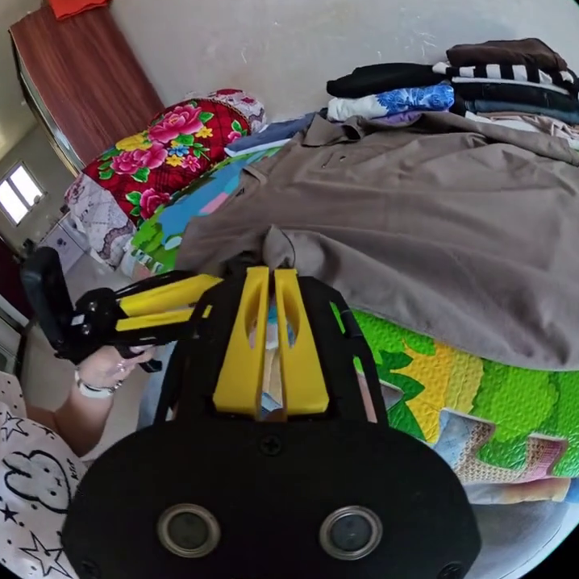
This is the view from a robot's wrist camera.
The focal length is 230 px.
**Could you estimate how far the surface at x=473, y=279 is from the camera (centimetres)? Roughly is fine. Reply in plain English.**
The camera is separated from the surface at x=473, y=279 by 22 cm.

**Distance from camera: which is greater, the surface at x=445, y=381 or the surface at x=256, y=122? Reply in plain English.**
Out of the surface at x=445, y=381 and the surface at x=256, y=122, the one further from the camera is the surface at x=256, y=122.

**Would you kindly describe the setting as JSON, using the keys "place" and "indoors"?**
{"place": "a room in a home", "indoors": true}

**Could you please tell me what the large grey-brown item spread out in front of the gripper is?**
It is a garment that looks like a collared shirt.

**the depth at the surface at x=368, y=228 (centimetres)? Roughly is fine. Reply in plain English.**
The surface at x=368, y=228 has a depth from the camera of 35 cm.

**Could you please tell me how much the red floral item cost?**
I'm sorry, but the photo doesn't show what it cost.

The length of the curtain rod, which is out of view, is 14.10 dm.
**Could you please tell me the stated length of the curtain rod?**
The stated length of the curtain rod is 14.10 dm.

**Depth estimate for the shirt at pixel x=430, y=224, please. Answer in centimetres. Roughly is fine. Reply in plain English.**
From the lens, the shirt at pixel x=430, y=224 is about 31 cm away.

